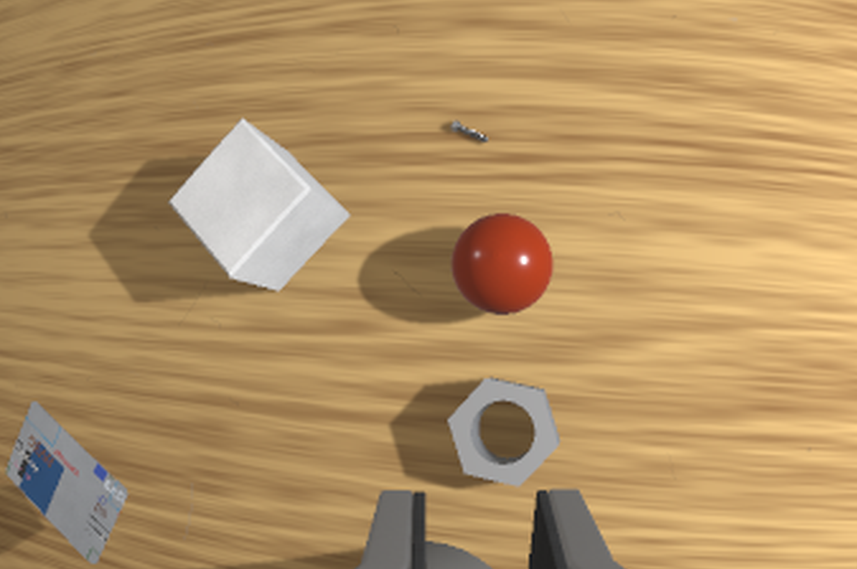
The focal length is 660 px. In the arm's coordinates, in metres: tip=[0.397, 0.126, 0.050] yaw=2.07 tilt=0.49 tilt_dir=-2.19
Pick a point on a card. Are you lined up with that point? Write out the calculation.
Card: at (64, 483)
Going straight down, the gripper lands at: (530, 450)
Offset right in the picture ≈ -0.252 m
Offset up in the picture ≈ -0.034 m
Picture right, in the arm's axes = (cos(yaw), sin(yaw)) = (cos(2.07), sin(2.07)) = (-0.479, 0.878)
Picture up, in the arm's axes = (-sin(yaw), cos(yaw)) = (-0.878, -0.479)
Move = offset right * picture right + offset up * picture up = -0.252 * (-0.479, 0.878) + (-0.034) * (-0.878, -0.479) = (0.151, -0.205) m
Target = tip + move = (0.397, 0.126) + (0.151, -0.205) = (0.548, -0.079) m
Length of the move = sqrt(0.151^2 + (-0.205)^2) = 0.255 m
Lined up (within 0.02 m)? 0.255 >= 0.02, so no
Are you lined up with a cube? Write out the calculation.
Cube: at (258, 209)
Going straight down, the gripper lands at: (530, 450)
Offset right in the picture ≈ -0.104 m
Offset up in the picture ≈ 0.094 m
Picture right, in the arm's axes = (cos(yaw), sin(yaw)) = (cos(2.07), sin(2.07)) = (-0.479, 0.878)
Picture up, in the arm's axes = (-sin(yaw), cos(yaw)) = (-0.878, -0.479)
Move = offset right * picture right + offset up * picture up = -0.104 * (-0.479, 0.878) + 0.094 * (-0.878, -0.479) = (-0.033, -0.136) m
Target = tip + move = (0.397, 0.126) + (-0.033, -0.136) = (0.364, -0.010) m
Length of the move = sqrt((-0.033)^2 + (-0.136)^2) = 0.140 m
Lined up (within 0.02 m)? 0.140 >= 0.02, so no
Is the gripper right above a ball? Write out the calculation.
Ball: at (502, 262)
Going straight down, the gripper lands at: (530, 450)
Offset right in the picture ≈ -0.010 m
Offset up in the picture ≈ 0.070 m
Picture right, in the arm's axes = (cos(yaw), sin(yaw)) = (cos(2.07), sin(2.07)) = (-0.479, 0.878)
Picture up, in the arm's axes = (-sin(yaw), cos(yaw)) = (-0.878, -0.479)
Move = offset right * picture right + offset up * picture up = -0.010 * (-0.479, 0.878) + 0.070 * (-0.878, -0.479) = (-0.057, -0.042) m
Target = tip + move = (0.397, 0.126) + (-0.057, -0.042) = (0.340, 0.084) m
Length of the move = sqrt((-0.057)^2 + (-0.042)^2) = 0.071 m
Lined up (within 0.02 m)? 0.071 >= 0.02, so no
